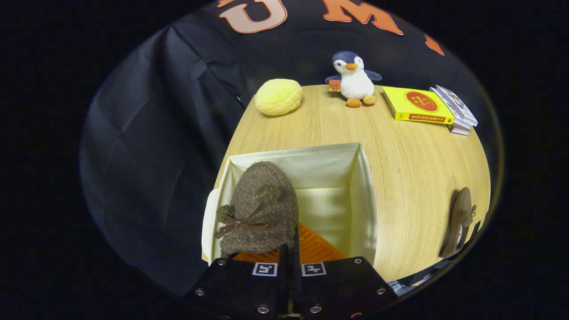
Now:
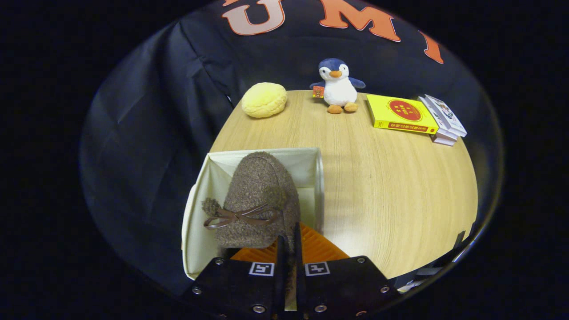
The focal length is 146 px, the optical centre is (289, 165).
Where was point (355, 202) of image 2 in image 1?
[387, 198]
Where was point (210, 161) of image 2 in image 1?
[232, 165]
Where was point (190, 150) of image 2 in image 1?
[203, 155]
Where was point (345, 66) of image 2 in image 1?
[359, 58]
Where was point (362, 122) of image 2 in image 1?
[382, 114]
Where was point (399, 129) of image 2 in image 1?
[419, 120]
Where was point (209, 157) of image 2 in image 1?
[230, 161]
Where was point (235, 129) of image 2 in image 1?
[250, 129]
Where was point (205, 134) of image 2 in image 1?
[217, 137]
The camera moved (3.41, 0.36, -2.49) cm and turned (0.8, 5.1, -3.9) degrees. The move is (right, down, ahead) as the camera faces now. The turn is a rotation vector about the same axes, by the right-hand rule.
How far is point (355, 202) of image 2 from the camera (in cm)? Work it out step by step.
Match in image 1: (387, 198)
Lens distortion: too large to triangulate
Depth ≈ 30.9 cm
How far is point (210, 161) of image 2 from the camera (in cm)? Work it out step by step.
Match in image 1: (232, 165)
Lens distortion: too large to triangulate
Depth ≈ 24.6 cm
